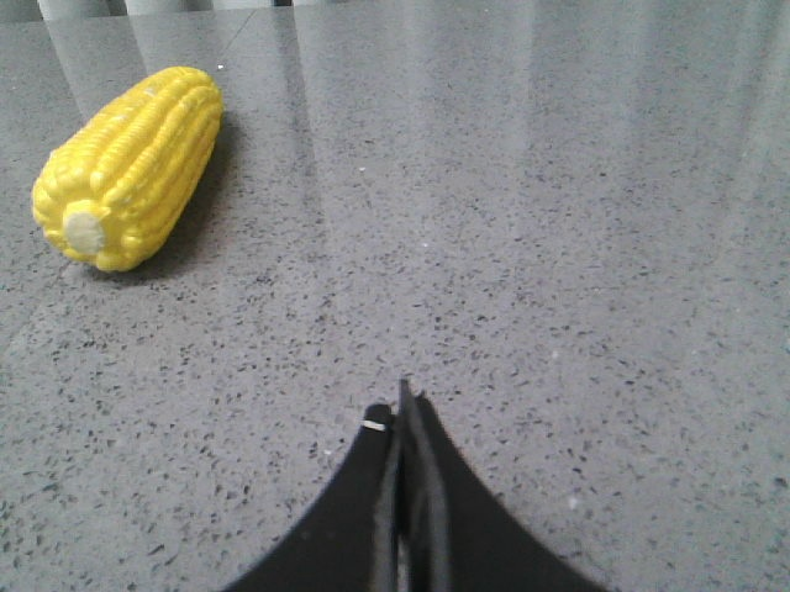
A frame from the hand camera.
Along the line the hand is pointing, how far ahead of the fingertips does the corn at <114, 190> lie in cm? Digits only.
11.7

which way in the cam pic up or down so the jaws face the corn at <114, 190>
up

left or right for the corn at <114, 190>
left

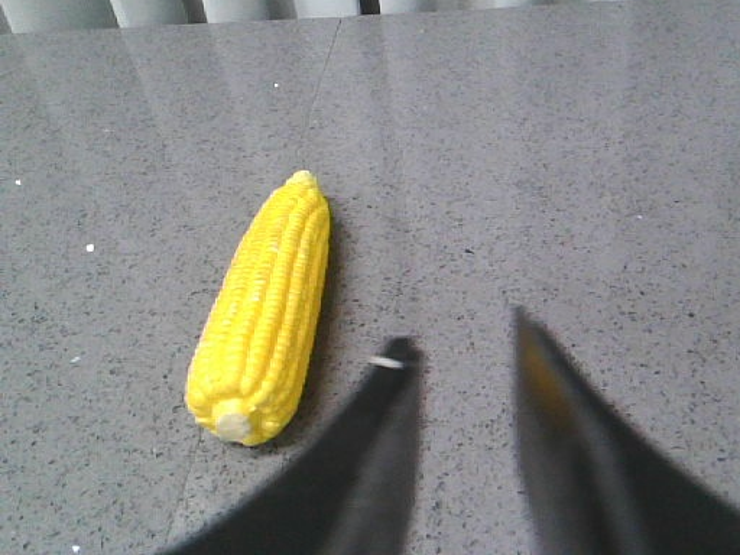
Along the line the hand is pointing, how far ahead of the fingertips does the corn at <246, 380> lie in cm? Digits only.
14.8

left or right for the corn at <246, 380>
left

